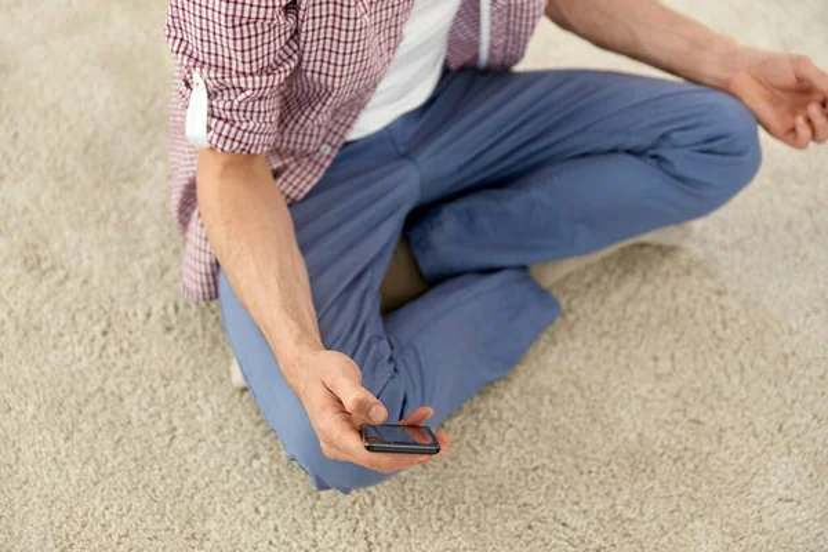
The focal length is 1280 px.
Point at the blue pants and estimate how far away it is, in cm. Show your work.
Pixel: (485, 228)
Endpoints: (249, 385), (700, 87)
Apparent size = √((700 - 249)² + (385 - 87)²) = 541 px
Actual size ≈ 66.4 cm
Depth = focal length × actual size / apparent size = 1280 × 66.4 / 541 = 157.1 cm
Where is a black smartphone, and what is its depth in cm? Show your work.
Pixel: (400, 439)
Endpoints: (363, 436), (439, 443)
Apparent size = √((439 - 363)² + (443 - 436)²) = 76 px
Actual size ≈ 7.2 cm
Depth = focal length × actual size / apparent size = 1280 × 7.2 / 76 = 121.3 cm
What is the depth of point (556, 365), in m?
1.652
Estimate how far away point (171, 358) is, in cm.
161.9
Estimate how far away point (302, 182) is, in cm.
147.8
